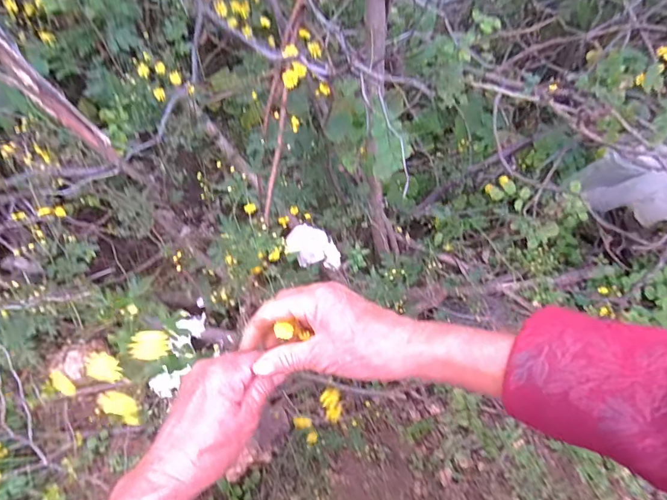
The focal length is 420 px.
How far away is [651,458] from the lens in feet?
0.77

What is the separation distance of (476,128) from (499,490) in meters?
0.69

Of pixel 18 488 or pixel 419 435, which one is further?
pixel 419 435

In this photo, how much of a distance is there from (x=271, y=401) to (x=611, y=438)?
44.4 centimetres

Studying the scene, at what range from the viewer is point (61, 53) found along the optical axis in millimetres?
570

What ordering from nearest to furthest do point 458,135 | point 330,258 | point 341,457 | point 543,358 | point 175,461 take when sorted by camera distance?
point 543,358, point 175,461, point 341,457, point 330,258, point 458,135

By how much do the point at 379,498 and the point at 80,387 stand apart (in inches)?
17.33

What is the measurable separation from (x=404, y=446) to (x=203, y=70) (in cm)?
61.5

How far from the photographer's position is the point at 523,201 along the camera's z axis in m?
0.73

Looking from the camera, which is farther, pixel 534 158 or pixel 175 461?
pixel 534 158

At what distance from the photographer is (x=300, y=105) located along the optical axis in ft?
2.12

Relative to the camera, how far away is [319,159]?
0.68m

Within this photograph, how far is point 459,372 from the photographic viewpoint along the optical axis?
10.80 inches

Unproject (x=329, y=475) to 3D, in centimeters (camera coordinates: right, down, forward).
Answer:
(-0.7, 30.6, 57.5)

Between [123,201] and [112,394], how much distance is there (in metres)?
0.28

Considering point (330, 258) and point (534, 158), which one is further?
point (534, 158)

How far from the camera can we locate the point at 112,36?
0.54 meters

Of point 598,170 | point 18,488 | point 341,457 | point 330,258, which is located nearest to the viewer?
point 18,488

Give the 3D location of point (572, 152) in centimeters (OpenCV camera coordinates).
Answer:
(42.9, -17.5, 78.5)

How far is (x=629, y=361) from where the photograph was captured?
24.0 centimetres

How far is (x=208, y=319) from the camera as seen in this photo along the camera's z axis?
0.64 meters

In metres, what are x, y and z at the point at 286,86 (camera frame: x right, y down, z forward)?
(-0.054, -0.185, 0.478)

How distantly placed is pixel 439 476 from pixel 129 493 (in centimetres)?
45.0
